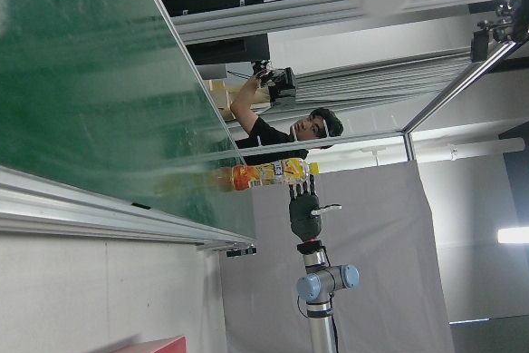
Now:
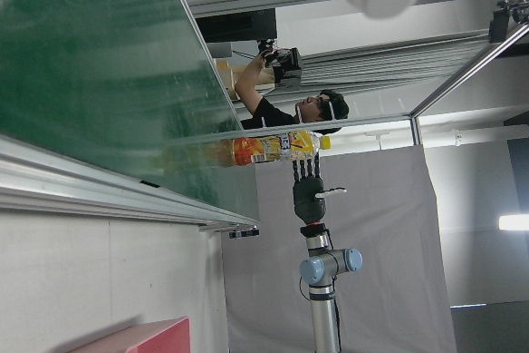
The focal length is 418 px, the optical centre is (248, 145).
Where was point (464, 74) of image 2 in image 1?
[452, 91]
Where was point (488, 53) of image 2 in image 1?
[475, 70]
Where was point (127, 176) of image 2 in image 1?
[122, 200]
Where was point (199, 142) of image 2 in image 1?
[191, 163]
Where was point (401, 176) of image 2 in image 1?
[396, 192]
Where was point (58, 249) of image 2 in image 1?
[56, 270]
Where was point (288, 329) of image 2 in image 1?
[288, 348]
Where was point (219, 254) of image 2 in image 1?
[218, 273]
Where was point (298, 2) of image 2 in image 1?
[285, 27]
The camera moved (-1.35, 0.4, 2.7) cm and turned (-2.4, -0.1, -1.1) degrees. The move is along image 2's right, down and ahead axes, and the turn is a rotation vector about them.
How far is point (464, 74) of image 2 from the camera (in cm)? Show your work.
Same point in image 1: (452, 91)
Lens distortion: small
Without the rotation = (452, 91) rotated by (2.4, 0.1, 1.1) degrees = (455, 77)
Shift in x = 455 - 464 = -9 px, too small to triangulate
Depth ≈ 131.3 cm
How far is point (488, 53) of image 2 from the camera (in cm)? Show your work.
Same point in image 1: (475, 70)
Lens distortion: small
Without the rotation = (475, 70) rotated by (2.4, 0.1, 1.1) degrees = (479, 56)
Shift in x = 479 - 488 = -9 px, too small to triangulate
Depth ≈ 113.7 cm
